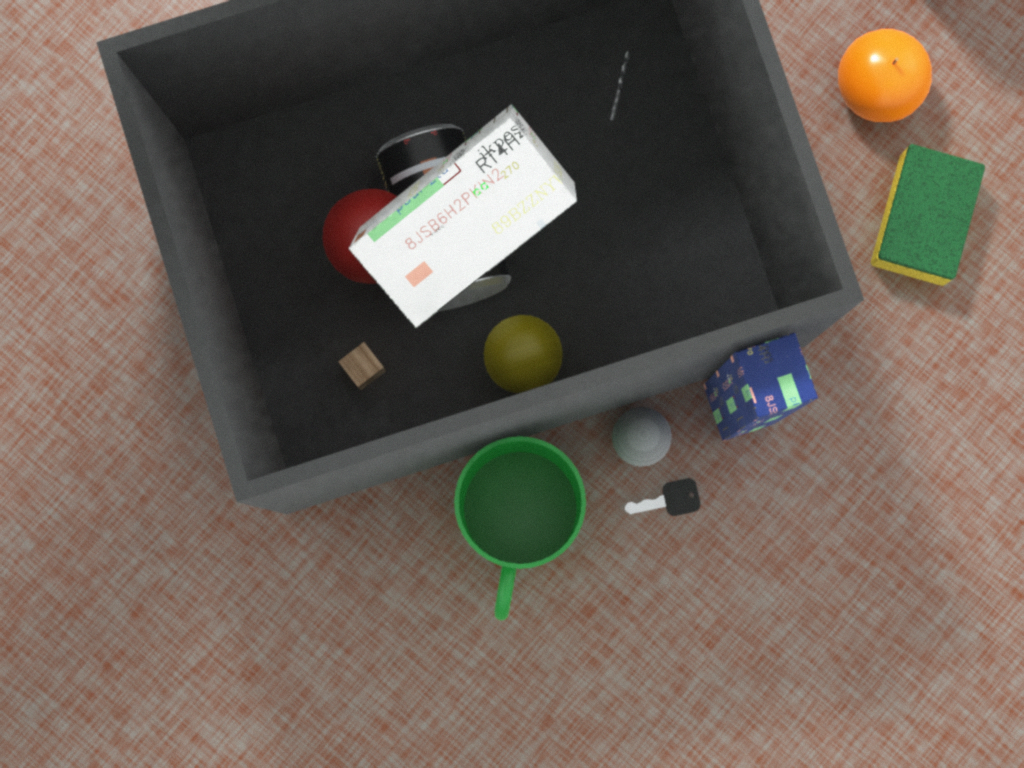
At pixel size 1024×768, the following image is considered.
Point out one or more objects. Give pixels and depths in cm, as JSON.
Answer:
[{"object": "sponge", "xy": [928, 215], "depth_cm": 123.7}, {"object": "ball", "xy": [522, 354], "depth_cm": 120.0}]

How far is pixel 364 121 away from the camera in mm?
1277

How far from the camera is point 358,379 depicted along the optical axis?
1232 mm

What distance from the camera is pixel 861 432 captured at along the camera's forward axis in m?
1.253

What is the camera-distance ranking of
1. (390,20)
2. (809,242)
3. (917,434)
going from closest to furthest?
1. (809,242)
2. (390,20)
3. (917,434)

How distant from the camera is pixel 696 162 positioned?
1.272 meters

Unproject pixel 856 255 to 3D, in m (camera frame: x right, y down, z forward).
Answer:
(0.256, -0.095, 1.267)

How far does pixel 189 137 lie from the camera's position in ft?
4.179

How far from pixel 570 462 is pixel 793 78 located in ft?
1.175

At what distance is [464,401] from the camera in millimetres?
1254

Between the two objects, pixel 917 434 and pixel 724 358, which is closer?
pixel 724 358

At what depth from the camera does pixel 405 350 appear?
1.258 meters

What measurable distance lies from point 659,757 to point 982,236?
45.1 cm

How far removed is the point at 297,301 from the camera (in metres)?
1.262

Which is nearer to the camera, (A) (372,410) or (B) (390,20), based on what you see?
(B) (390,20)

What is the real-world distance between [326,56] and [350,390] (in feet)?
0.793

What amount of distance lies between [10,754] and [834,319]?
0.660m

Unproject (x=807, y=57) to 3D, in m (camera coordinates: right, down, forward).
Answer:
(0.222, -0.245, 1.284)
